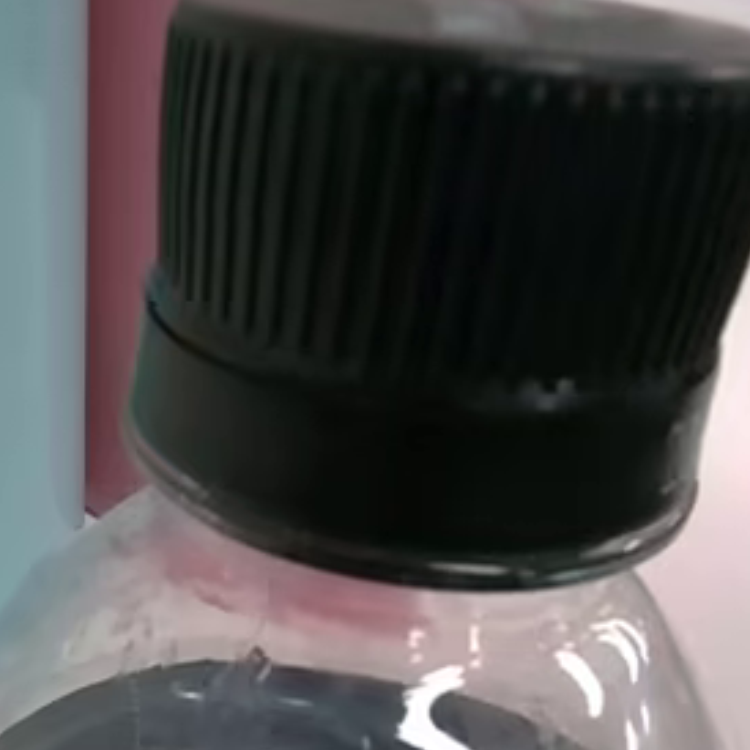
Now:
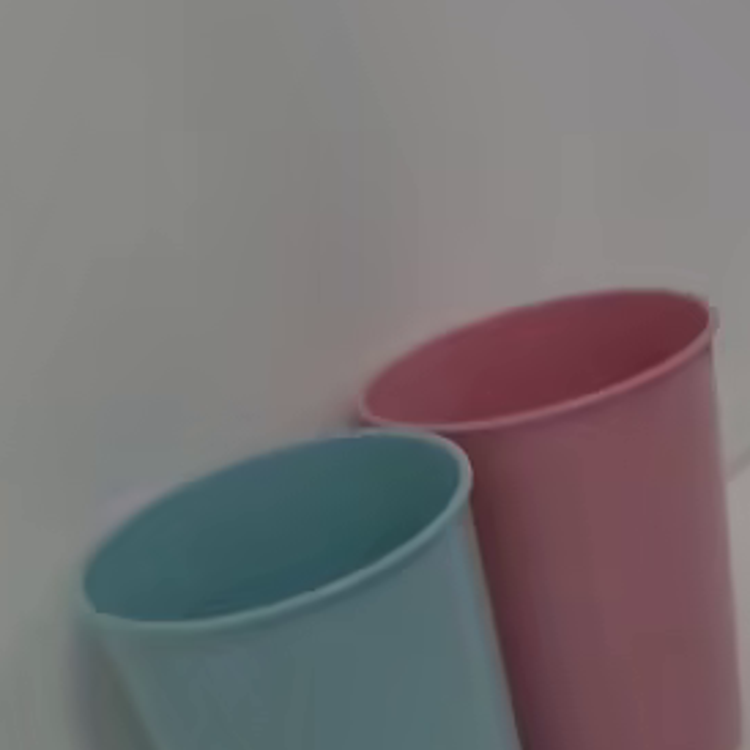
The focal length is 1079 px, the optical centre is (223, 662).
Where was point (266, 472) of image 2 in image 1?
out of view
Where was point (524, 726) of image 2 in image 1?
[122, 361]
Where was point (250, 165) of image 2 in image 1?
out of view
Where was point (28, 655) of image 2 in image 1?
out of view
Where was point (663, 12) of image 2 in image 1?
out of view
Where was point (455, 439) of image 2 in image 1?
out of view
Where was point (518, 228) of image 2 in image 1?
out of view
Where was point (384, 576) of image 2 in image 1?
out of view
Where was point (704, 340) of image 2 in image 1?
out of view
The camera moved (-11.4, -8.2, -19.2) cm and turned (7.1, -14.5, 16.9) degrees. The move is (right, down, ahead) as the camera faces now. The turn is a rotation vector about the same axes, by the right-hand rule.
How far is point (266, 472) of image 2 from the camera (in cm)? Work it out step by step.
Match in image 1: out of view, so can't triangulate
Estimated depth ≈ 49.8 cm
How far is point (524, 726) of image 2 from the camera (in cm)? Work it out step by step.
Match in image 1: (122, 361)
Lens distortion: small
Corrected for the turn = (122, 361) rotated by (-7.1, 14.5, -16.9) degrees = (330, 501)
Disparity in y = 501 - 726 = -225 px
Pixels from centre = 501 - 662 = -161 px
Depth = (focal length · move down - pixels from centre · move ahead) / disparity = (1079 · (-8.2) - (-161) · (-19.2)) / (-225) = (-8847.8 - 3091.2) / (-225) = -11939 / (-225) = 53.1 cm
